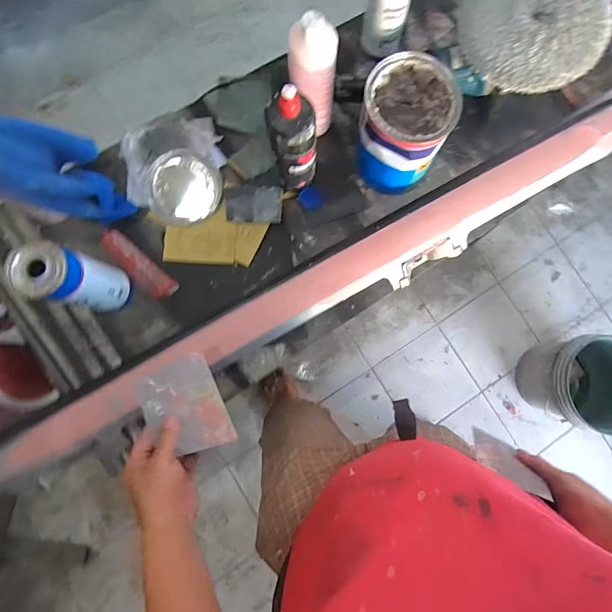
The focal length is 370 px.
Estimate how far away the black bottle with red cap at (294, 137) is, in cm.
66.0
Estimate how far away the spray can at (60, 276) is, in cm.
62.1
